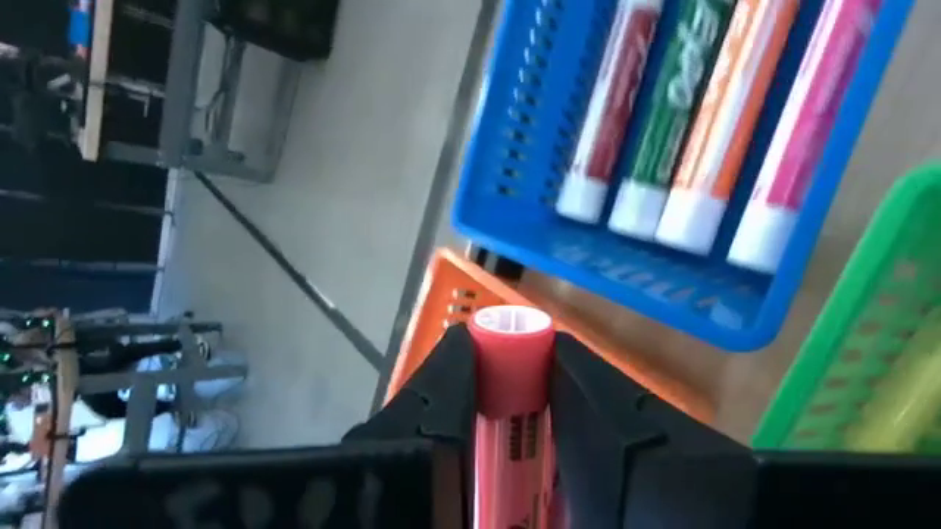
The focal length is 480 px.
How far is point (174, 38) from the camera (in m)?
2.00
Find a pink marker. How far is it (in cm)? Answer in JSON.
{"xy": [772, 182], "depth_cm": 13.6}
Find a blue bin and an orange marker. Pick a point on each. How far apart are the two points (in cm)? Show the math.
Blue bin: pixel (721, 301), depth ≈ 12.7 cm
Orange marker: pixel (746, 52), depth ≈ 14.4 cm
Gap in the image plane ≈ 7.7 cm
Depth gap = 14.4 − 12.7 = 1.7 cm
Straight-line distance = √(gap in the image plane² + depth gap²) = √(7.7² + 1.7²) = 7.9 cm
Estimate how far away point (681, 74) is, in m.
0.16
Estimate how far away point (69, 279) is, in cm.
375.4
